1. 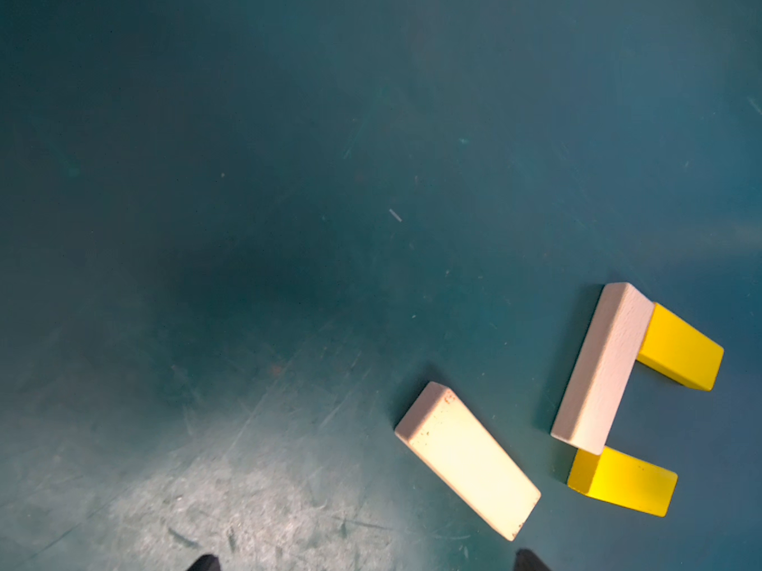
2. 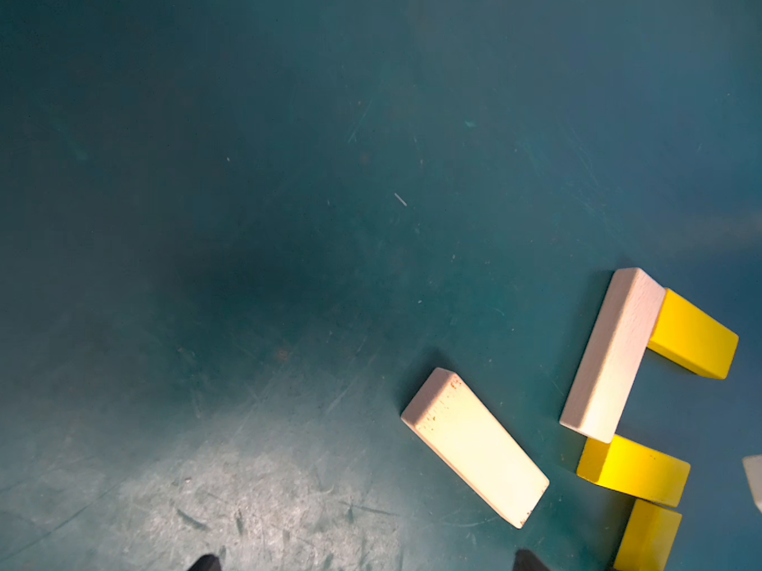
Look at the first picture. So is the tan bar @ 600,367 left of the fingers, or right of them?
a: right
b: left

a

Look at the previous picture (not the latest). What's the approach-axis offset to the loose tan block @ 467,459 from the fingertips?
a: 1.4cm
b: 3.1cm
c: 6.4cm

c

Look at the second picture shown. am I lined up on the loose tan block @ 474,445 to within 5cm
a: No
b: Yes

a

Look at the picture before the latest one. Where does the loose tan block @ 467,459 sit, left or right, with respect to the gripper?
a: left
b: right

b

